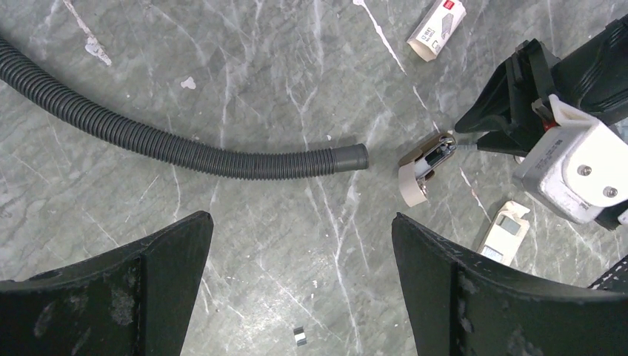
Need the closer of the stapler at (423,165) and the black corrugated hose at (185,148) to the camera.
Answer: The black corrugated hose.
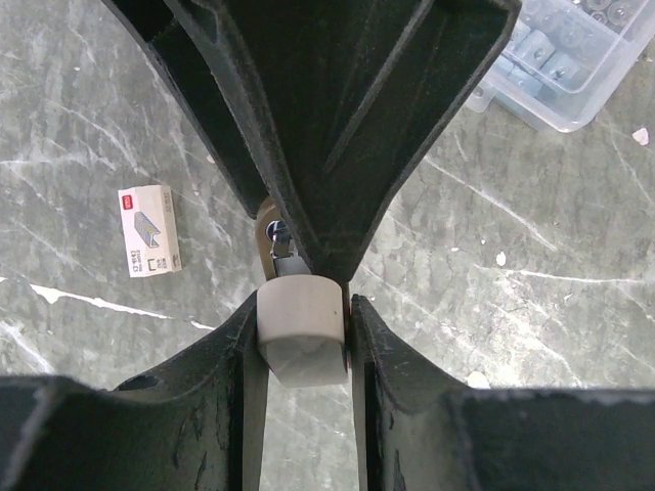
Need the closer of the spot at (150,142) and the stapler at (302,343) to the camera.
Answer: The stapler at (302,343).
